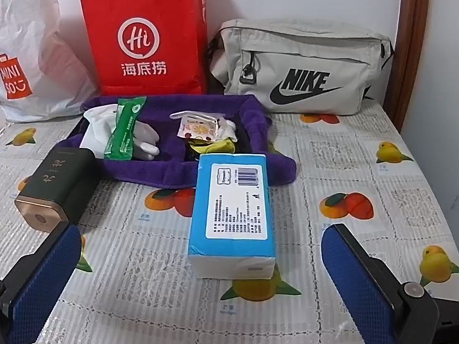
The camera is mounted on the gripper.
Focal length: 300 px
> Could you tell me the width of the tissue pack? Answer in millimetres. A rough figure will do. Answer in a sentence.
I'd say 88mm.
